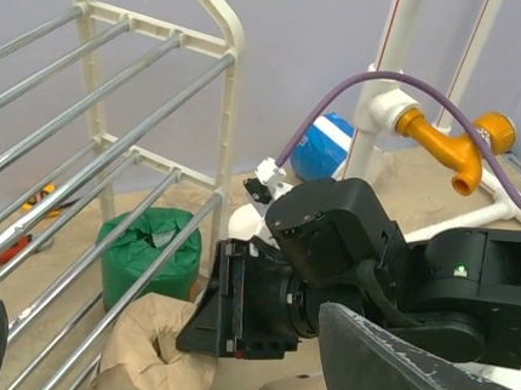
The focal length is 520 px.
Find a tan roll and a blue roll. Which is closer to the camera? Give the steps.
Tan roll: pixel (153, 379), depth ~ 46.1 cm
Blue roll: pixel (321, 152), depth ~ 79.6 cm
Comparison: 46.1 < 79.6
Closer to the camera: tan roll
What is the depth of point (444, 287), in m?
0.309
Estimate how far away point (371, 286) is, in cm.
32.6
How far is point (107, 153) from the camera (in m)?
0.362
